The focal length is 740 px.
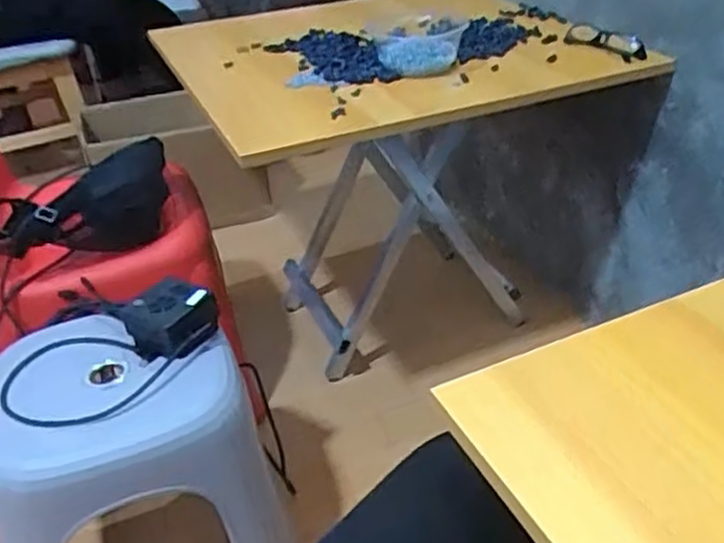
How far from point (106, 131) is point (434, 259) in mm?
824

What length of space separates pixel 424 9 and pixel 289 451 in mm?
713

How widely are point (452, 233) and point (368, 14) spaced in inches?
19.84

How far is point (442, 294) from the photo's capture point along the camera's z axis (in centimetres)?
162.0

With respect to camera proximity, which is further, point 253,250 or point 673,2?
point 253,250

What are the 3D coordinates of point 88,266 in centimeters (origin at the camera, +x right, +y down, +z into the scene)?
(-35.9, -0.7, 99.5)

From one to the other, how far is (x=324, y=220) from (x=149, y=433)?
70.2 centimetres

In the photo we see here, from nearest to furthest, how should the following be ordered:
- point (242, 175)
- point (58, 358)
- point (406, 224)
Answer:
point (58, 358) → point (406, 224) → point (242, 175)

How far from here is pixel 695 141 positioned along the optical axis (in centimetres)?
98.9

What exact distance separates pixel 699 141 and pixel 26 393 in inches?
34.93

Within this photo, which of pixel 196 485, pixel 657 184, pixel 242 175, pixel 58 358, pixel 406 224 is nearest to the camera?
pixel 196 485

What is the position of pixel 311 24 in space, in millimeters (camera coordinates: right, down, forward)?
(-82, -406, 1205)

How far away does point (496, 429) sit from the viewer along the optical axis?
0.420m

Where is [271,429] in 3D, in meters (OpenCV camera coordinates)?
(-0.135, 0.239, 1.131)

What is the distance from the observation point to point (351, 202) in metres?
1.702

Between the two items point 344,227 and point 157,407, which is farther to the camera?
point 344,227

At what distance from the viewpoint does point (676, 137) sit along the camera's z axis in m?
1.020

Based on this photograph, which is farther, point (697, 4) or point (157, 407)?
point (697, 4)

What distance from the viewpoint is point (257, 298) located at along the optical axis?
56.32 inches

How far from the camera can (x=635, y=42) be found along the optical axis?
980mm

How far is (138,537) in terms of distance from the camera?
1026 mm

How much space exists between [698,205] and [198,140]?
40.55 inches

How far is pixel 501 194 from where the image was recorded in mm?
1564
